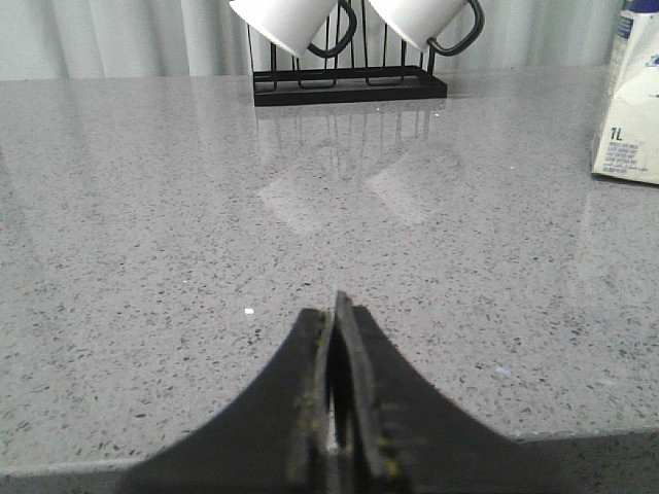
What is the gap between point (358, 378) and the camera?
0.279ft

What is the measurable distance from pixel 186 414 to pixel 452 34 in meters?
0.687

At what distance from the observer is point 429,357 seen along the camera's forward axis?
0.208 m

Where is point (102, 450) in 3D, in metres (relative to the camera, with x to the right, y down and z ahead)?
(-0.077, 0.076, 0.171)

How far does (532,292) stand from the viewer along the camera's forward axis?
9.72 inches

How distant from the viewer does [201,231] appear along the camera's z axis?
31.1cm

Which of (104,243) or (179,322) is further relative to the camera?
(104,243)

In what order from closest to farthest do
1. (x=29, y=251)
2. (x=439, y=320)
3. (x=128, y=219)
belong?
(x=439, y=320) → (x=29, y=251) → (x=128, y=219)

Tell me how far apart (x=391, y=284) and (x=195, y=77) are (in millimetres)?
571

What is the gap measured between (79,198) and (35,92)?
1.281 feet

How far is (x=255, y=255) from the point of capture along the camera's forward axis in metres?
0.283

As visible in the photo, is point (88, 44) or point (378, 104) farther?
point (88, 44)

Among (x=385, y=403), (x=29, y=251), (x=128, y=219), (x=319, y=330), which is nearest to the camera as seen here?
(x=385, y=403)

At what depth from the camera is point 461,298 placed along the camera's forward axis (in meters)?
0.243

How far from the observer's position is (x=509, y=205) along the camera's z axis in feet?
1.105

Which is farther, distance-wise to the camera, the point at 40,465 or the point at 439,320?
the point at 439,320

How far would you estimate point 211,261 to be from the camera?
0.911ft

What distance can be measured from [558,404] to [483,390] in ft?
0.086

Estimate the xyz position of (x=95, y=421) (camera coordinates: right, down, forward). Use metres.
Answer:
(-0.084, 0.070, 0.182)

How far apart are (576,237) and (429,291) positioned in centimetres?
10.8

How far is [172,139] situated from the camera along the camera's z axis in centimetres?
47.3

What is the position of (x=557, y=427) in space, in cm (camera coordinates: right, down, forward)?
(7.9, 7.1, 17.7)

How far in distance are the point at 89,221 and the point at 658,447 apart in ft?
1.034
